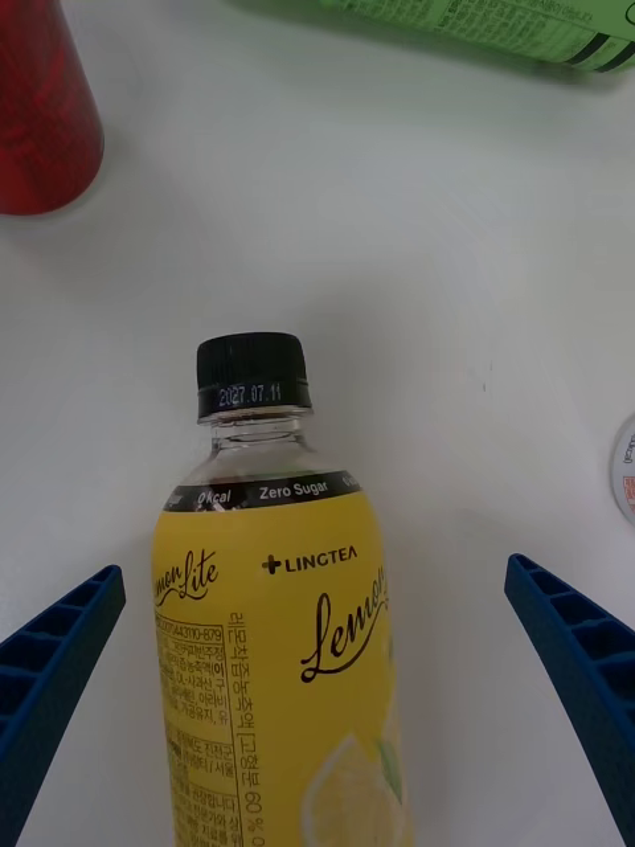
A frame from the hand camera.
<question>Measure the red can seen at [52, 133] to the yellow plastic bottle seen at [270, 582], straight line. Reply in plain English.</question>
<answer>About 13.2 cm.</answer>
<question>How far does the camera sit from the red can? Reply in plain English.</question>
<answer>Estimated at 13.9 cm.</answer>
